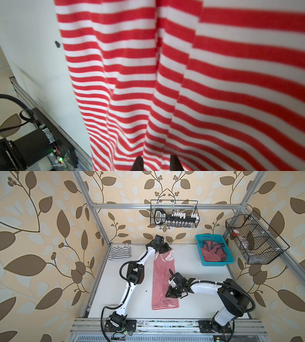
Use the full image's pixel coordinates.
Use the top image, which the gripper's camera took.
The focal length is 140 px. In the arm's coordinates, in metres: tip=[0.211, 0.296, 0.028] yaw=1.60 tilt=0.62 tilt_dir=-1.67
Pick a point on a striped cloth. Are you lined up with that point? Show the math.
Striped cloth: at (168, 72)
Spot straight below the gripper: (160, 155)
Error right in the picture ≈ 0.006 m
Error up in the picture ≈ 0.061 m
Picture right, in the arm's axes = (cos(yaw), sin(yaw)) = (cos(1.60), sin(1.60)) = (-0.029, 1.000)
Picture up, in the arm's axes = (-sin(yaw), cos(yaw)) = (-1.000, -0.029)
Move = error right × picture right + error up × picture up = 0.006 × (-0.029, 1.000) + 0.061 × (-1.000, -0.029) = (-0.061, 0.004) m
Goal = tip + move = (0.211, 0.296) + (-0.061, 0.004) = (0.150, 0.300) m
Length of the move = √((-0.061)² + 0.004²) = 0.061 m
Lined up (within 0.02 m)? 0.061 ≥ 0.02, so no
